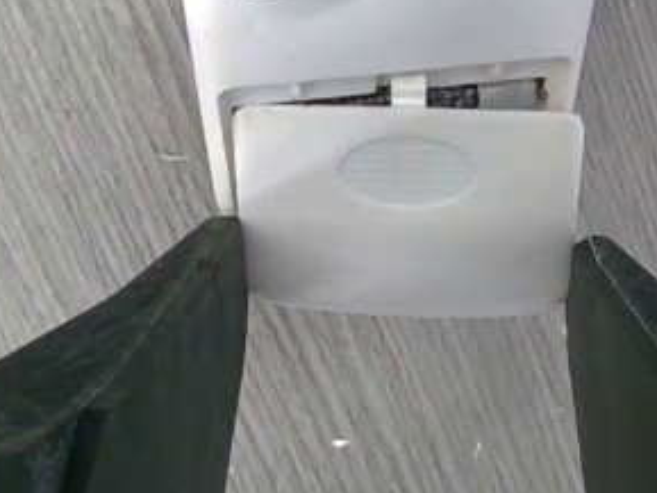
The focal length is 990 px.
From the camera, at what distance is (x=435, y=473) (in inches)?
9.58

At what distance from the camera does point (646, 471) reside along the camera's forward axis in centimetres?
9.8

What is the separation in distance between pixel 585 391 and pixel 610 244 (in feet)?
0.067

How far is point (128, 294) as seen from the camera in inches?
4.58

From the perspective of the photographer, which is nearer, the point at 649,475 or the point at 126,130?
the point at 649,475

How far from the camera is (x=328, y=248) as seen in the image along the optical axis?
153 millimetres

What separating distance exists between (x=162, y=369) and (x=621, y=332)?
0.160 ft

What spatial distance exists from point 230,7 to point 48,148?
4.18 inches

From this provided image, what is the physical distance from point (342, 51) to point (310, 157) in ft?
0.063

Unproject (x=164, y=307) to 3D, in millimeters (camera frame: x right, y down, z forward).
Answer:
(-17, 6, 110)

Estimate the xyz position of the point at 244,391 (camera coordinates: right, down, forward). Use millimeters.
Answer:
(-19, 33, 235)

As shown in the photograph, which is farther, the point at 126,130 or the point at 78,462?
the point at 126,130

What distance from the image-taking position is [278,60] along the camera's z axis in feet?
0.427

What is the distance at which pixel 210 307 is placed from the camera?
124 millimetres

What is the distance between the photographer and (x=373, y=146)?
0.142m

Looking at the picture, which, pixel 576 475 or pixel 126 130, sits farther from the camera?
pixel 576 475

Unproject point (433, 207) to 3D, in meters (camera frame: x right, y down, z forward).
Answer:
(0.016, -0.006, 0.147)

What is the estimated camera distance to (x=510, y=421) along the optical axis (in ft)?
0.791

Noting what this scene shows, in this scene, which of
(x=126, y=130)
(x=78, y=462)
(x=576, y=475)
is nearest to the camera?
(x=78, y=462)

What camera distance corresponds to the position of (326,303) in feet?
0.524

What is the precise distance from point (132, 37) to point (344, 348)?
0.085 m

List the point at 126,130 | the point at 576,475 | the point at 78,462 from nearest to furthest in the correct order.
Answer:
1. the point at 78,462
2. the point at 126,130
3. the point at 576,475
